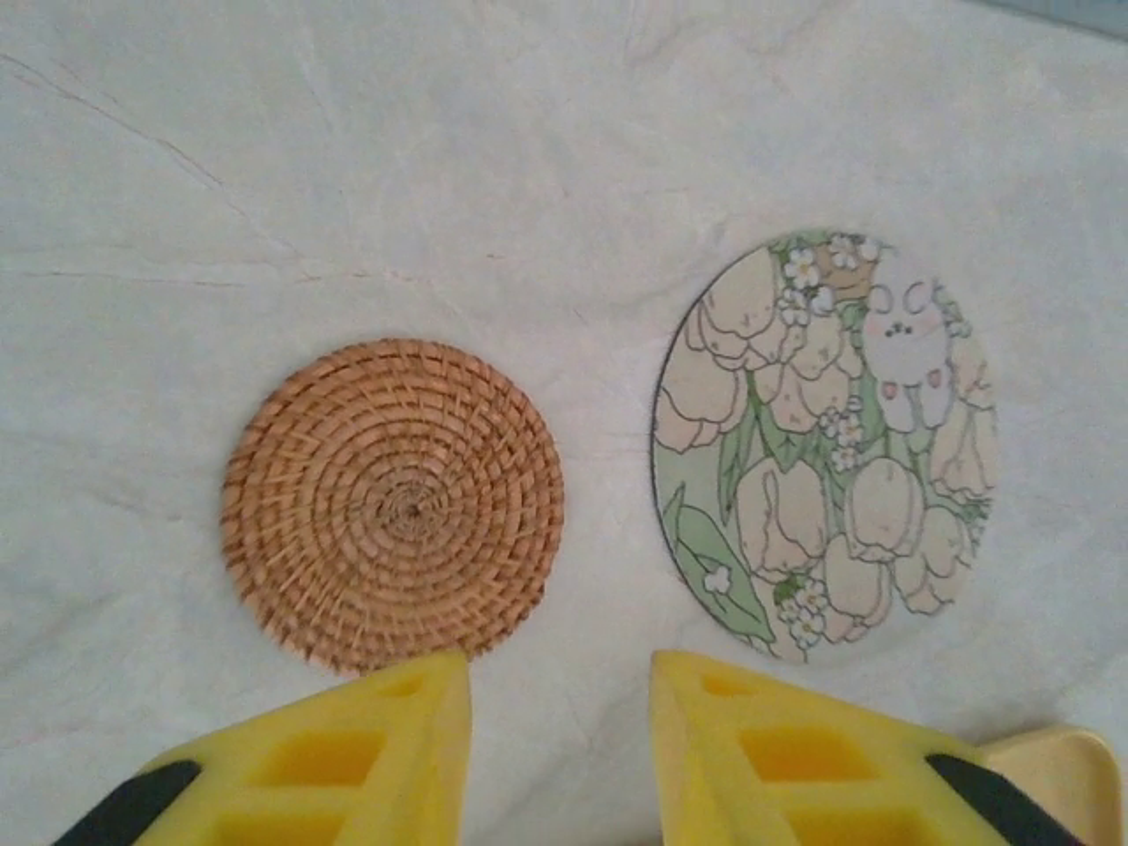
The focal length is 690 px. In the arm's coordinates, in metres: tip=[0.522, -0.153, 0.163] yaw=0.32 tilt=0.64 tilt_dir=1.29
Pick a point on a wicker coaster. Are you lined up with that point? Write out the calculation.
Wicker coaster: at (392, 506)
Where the gripper would land if lowered straight down: (390, 564)
Gap right in the image ≈ 0.001 m
Gap up in the image ≈ 0.019 m
Image right, in the arm's axes = (cos(yaw), sin(yaw)) = (cos(0.32), sin(0.32)) = (0.949, 0.315)
Image up, in the arm's axes = (-sin(yaw), cos(yaw)) = (-0.315, 0.949)
Move = gap right * image right + gap up * image up = 0.001 * (0.949, 0.315) + 0.019 * (-0.315, 0.949) = (-0.005, 0.018) m
New position = tip + move = (0.522, -0.153) + (-0.005, 0.018) = (0.517, -0.135) m
Distance to move = sqrt((-0.005)^2 + 0.018^2) = 0.019 m
Lined up (within 0.02 m)? 0.019 < 0.02, so yes
